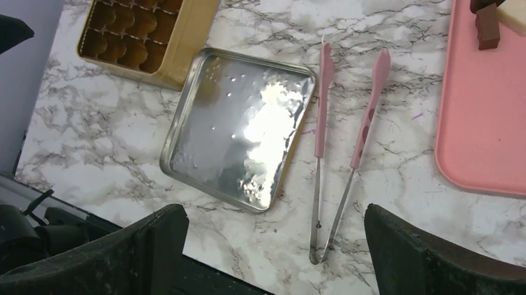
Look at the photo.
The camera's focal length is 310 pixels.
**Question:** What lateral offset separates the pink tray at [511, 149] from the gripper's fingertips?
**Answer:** 21.6 centimeters right

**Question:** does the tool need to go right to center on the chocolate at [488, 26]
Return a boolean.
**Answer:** true

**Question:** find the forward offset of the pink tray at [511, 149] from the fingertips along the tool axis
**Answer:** 11.8 centimeters

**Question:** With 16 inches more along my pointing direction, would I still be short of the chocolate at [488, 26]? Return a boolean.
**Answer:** false

